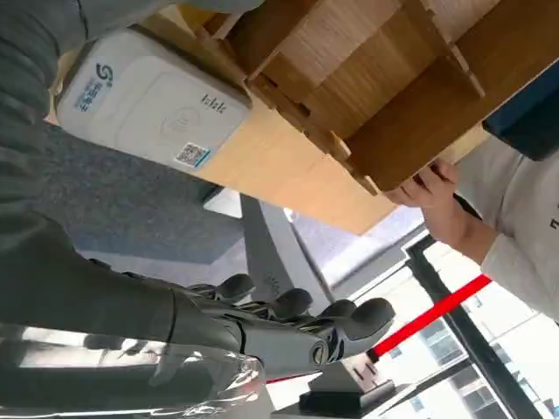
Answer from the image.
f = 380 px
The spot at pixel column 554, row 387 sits 2660 mm from the camera.
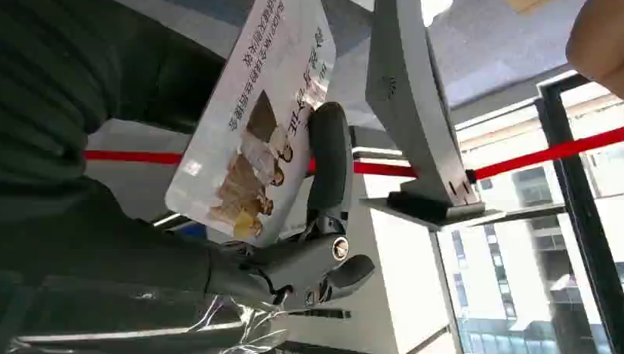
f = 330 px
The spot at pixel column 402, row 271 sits 2895 mm from the camera.
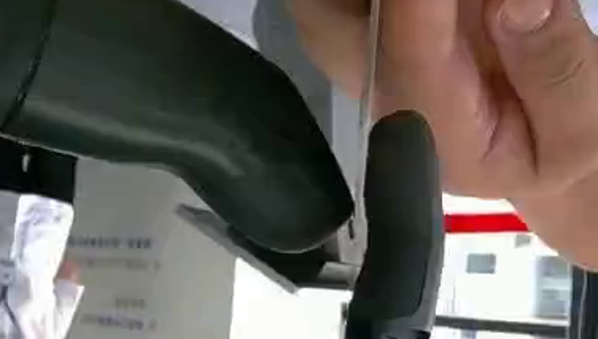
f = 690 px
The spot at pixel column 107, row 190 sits 3450 mm from the camera.
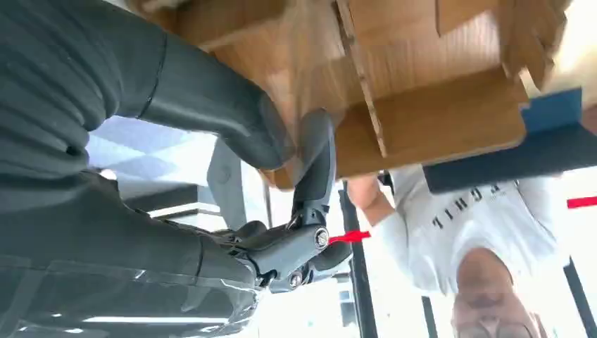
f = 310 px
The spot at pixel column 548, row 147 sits 447 mm from the camera.
